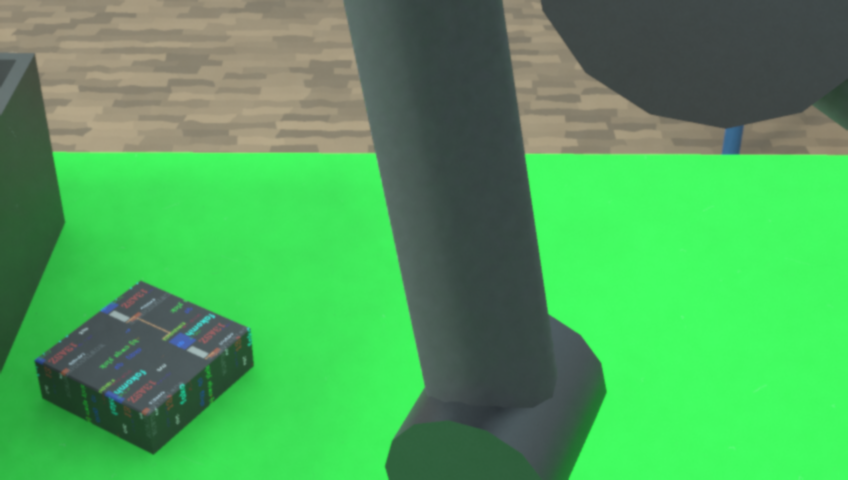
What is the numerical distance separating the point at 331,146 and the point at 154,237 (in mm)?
1415

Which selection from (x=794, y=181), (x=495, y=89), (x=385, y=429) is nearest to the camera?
(x=495, y=89)

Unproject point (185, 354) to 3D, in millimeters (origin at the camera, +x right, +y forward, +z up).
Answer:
(-125, 736, -60)

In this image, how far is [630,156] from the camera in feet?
3.111

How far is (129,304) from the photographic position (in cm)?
77.0

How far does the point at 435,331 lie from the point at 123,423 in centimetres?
32.5

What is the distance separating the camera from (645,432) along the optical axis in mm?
730

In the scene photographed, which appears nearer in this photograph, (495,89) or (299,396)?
(495,89)

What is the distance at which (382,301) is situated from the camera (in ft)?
2.687

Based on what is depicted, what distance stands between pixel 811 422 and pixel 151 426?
342 millimetres

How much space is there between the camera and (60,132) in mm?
2310

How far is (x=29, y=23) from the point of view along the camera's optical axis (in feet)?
8.623

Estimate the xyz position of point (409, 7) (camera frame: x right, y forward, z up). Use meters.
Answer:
(-0.004, 0.377, 0.063)

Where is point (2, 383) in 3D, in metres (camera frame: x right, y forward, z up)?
(-0.229, 0.760, -0.078)

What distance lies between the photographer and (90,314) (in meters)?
0.808

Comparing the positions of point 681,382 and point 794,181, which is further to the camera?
point 794,181

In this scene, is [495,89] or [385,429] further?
[385,429]

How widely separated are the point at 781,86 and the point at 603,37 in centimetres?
3.0

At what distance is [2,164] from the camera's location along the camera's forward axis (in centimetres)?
76.1

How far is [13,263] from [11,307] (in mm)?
25

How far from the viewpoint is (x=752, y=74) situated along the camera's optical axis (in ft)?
0.744

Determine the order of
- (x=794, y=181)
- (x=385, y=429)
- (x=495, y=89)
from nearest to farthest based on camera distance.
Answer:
1. (x=495, y=89)
2. (x=385, y=429)
3. (x=794, y=181)

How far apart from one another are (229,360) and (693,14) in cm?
55.2
